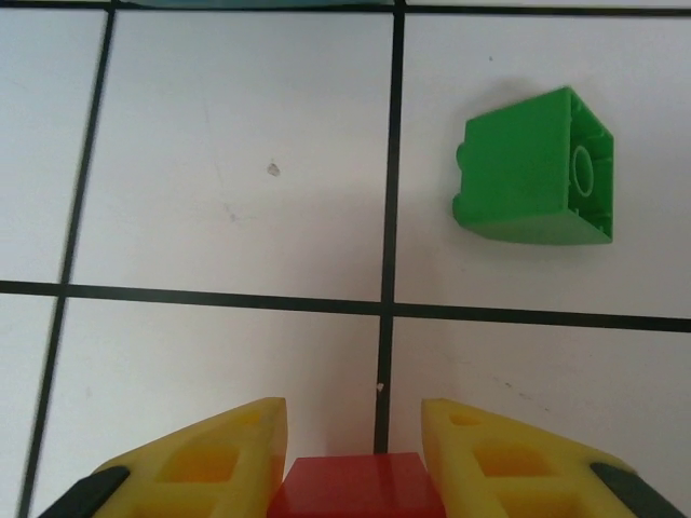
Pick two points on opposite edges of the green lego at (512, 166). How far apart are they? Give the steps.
Actual size ≈ 4.2 cm
Endpoints: (459, 166), (612, 166)
Size in pixels = 612 − 459 = 153 px
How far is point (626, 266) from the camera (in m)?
0.123
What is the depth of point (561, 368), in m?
0.119
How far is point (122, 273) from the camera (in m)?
0.130
